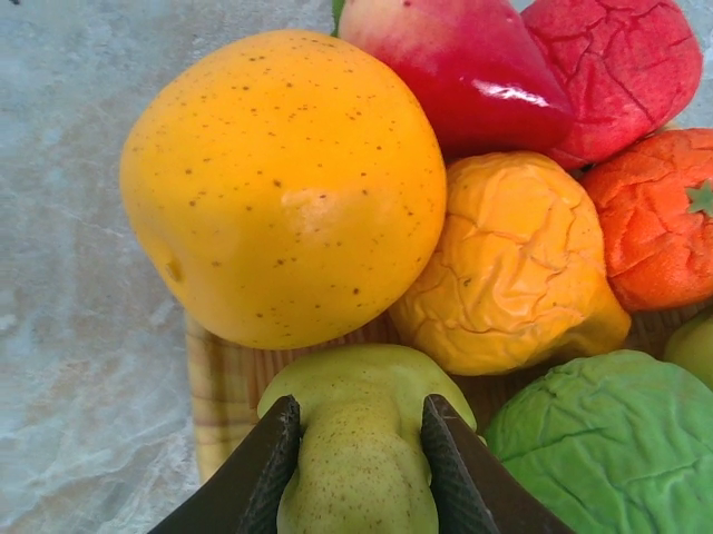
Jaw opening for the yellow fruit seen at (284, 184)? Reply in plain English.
I'd estimate 72 mm.
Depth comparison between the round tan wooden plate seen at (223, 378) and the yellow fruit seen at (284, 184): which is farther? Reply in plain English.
It's the round tan wooden plate.
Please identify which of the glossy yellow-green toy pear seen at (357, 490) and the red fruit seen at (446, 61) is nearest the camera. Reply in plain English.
That's the glossy yellow-green toy pear.
